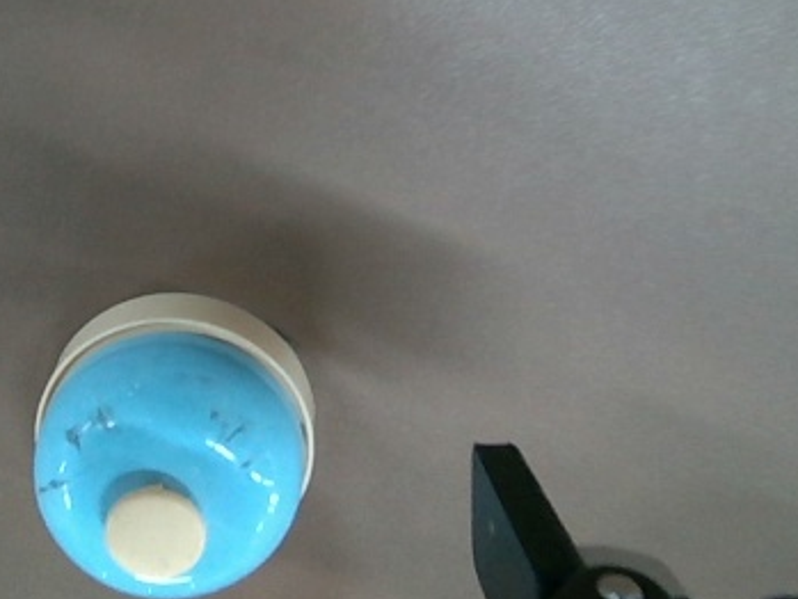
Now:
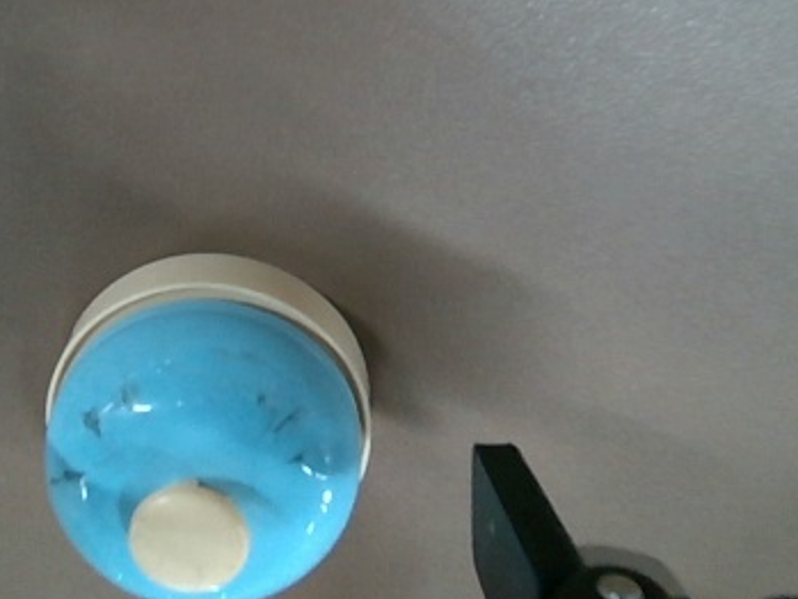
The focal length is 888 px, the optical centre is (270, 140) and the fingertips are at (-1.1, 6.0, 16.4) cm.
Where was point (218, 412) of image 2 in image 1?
[178, 427]
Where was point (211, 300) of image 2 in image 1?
[175, 333]
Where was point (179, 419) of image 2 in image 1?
[146, 434]
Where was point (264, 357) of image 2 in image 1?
[217, 380]
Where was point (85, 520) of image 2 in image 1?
[69, 523]
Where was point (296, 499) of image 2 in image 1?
[246, 501]
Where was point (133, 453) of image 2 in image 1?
[109, 463]
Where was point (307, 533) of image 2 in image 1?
[257, 531]
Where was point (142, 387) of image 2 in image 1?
[115, 407]
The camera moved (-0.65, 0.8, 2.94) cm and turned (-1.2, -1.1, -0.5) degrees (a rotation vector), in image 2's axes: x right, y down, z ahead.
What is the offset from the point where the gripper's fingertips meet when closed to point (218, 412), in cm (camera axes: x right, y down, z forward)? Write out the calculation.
Same point in image 1: (178, 427)
Lens distortion: small
Without the rotation = (178, 427) rotated by (1.2, 1.1, 0.5) degrees = (193, 405)
Disparity in x = 193 − 218 = -25 px
Pixels from centre = 193 − 270 = -77 px
Depth = (focal length × move right − pixels from centre × move ahead) / disparity = (888 × (-0.65) − (-77) × 2.94) / (-25) = (-577.2 − (-226.38)) / (-25) = -350.82 / (-25) = 14.0 cm
Right of the camera = (x − centre x) × depth / focal length = (218 − 270) × 14.0 / 888 = -0.8 cm
Down from the camera = (y − centre y) × depth / focal length = (412 − 140) × 14.0 / 888 = 4.3 cm
Offset = (right, down, depth) − fingertips = (-0.8, 4.3, 14.0) − (-1.1, 6.0, 16.4) = (0.3, -1.7, -2.4) cm
Between the fingers? no
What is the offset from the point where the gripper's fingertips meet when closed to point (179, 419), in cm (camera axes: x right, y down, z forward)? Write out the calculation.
Same point in image 1: (146, 434)
Lens distortion: small
Without the rotation = (146, 434) rotated by (1.2, 1.1, 0.5) degrees = (162, 412)
Disparity in x = 162 − 179 = -17 px
Pixels from centre = 162 − 270 = -108 px
Depth = (focal length × move right − pixels from centre × move ahead) / disparity = (888 × (-0.65) − (-108) × 2.94) / (-17) = (-577.2 − (-317.52)) / (-17) = -259.68 / (-17) = 15.3 cm
Right of the camera = (x − centre x) × depth / focal length = (179 − 270) × 15.3 / 888 = -1.6 cm
Down from the camera = (y − centre y) × depth / focal length = (419 − 140) × 15.3 / 888 = 4.8 cm
Offset = (right, down, depth) − fingertips = (-1.6, 4.8, 15.3) − (-1.1, 6.0, 16.4) = (-0.5, -1.2, -1.1) cm
Between the fingers? maybe
